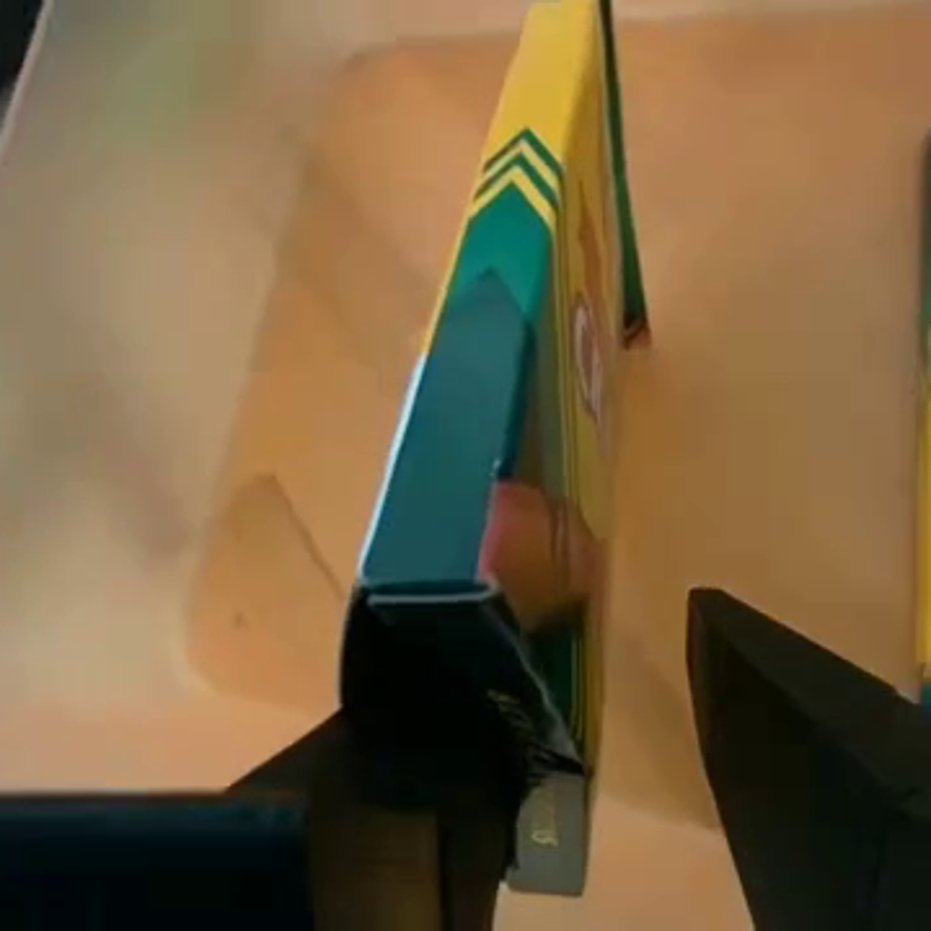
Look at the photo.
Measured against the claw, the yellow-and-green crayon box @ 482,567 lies left.
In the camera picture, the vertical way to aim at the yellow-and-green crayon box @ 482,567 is up.
